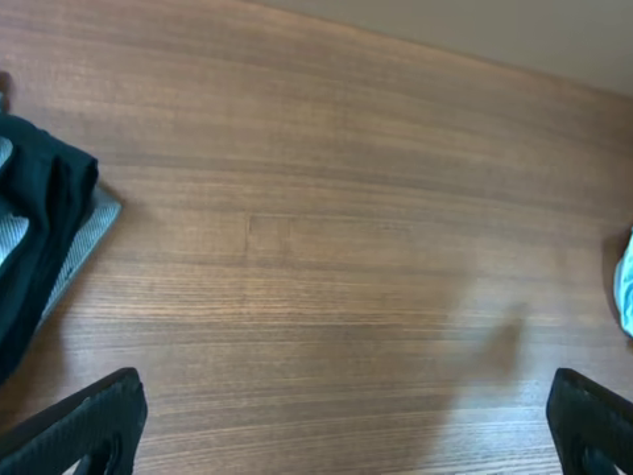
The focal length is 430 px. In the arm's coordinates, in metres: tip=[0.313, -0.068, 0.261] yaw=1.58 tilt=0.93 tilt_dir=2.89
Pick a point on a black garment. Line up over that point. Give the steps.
Black garment: at (46, 180)
Going straight down, the gripper lands at: (232, 419)
Gap right in the picture ≈ -0.142 m
Gap up in the picture ≈ 0.137 m
Picture right, in the arm's axes = (cos(yaw), sin(yaw)) = (cos(1.58), sin(1.58)) = (-0.009, 1.000)
Picture up, in the arm's axes = (-sin(yaw), cos(yaw)) = (-1.000, -0.009)
Move = gap right × picture right + gap up × picture up = -0.142 × (-0.009, 1.000) + 0.137 × (-1.000, -0.009) = (-0.136, -0.143) m
New position = tip + move = (0.313, -0.068) + (-0.136, -0.143) = (0.177, -0.211) m
Distance to move = √((-0.136)² + (-0.143)²) = 0.197 m
Lined up before the move (within 0.02 m)? 0.197 ≥ 0.02, so no
